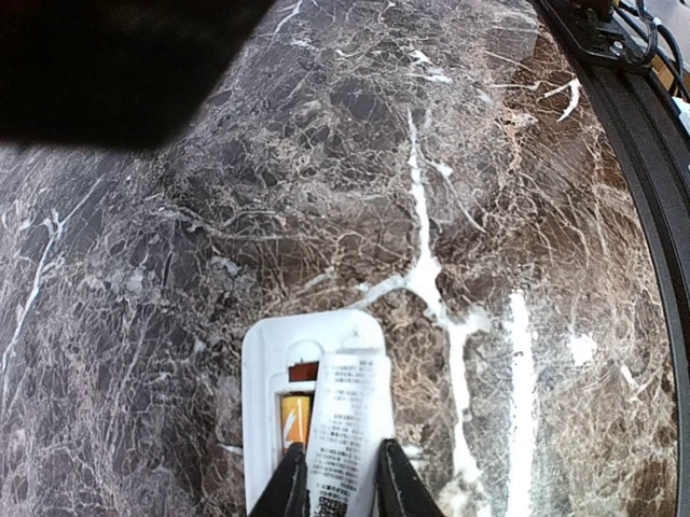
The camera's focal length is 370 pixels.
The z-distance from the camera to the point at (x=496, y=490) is 100 mm.
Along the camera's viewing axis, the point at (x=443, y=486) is 104 mm out.
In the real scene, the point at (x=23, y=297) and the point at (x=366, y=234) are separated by 207 mm, point to point.
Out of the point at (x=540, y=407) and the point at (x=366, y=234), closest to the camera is the point at (x=540, y=407).
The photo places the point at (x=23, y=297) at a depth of 169 mm.
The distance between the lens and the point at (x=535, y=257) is 138 mm.
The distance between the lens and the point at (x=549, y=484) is 97 mm.
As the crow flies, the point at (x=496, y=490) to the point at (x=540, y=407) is 33 mm.
